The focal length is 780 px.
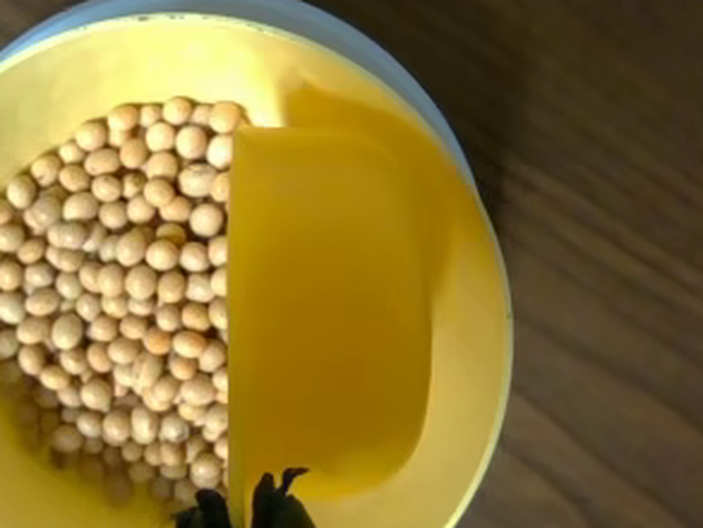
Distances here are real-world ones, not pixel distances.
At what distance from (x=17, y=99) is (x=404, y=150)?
0.230 feet

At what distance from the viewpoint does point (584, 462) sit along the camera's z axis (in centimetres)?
24.6

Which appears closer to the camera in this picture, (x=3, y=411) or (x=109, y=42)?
(x=109, y=42)

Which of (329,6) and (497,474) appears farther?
(497,474)

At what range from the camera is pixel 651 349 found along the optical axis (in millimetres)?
245

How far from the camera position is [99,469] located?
17.2cm

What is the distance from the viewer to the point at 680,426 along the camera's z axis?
0.821ft

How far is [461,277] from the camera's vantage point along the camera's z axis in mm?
150

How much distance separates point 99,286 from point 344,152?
0.07 m

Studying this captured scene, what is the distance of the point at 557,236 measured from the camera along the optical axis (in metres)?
0.23

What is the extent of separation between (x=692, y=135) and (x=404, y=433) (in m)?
0.16

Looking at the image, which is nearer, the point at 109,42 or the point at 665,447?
the point at 109,42

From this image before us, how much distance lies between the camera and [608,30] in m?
0.23

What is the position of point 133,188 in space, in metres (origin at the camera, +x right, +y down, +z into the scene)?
(-0.047, -0.016, 0.163)

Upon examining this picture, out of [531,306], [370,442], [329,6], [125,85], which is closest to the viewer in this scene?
[370,442]

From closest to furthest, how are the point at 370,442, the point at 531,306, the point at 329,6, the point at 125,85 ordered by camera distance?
the point at 370,442 < the point at 125,85 < the point at 329,6 < the point at 531,306

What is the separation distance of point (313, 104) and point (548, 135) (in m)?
0.10

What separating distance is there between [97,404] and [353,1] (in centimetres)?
12.7

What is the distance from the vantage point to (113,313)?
0.17 metres

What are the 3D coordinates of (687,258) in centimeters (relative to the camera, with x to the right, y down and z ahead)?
(9.5, -0.1, 24.4)

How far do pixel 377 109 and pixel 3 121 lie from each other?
68 millimetres

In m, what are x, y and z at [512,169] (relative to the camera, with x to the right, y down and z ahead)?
(0.044, -0.026, 0.230)

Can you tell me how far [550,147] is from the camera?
0.23 m
